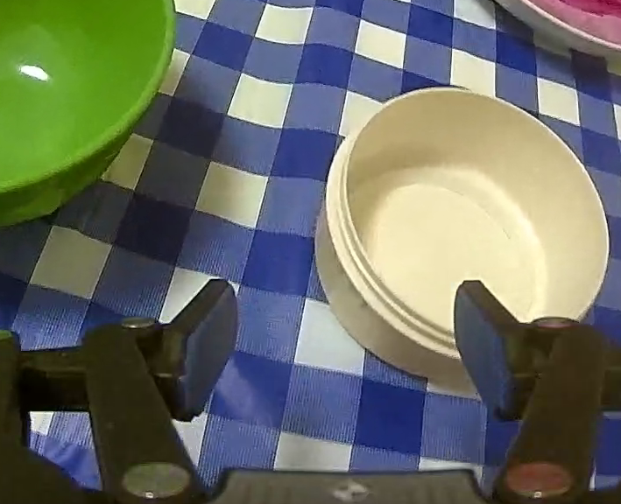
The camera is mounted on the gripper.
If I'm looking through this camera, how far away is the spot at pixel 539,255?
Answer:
28.7 cm
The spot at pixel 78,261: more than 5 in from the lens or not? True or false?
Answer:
true
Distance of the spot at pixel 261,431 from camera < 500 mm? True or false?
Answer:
true
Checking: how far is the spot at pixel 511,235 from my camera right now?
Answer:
29.8 cm
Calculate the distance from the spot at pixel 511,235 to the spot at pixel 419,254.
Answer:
4.8 cm
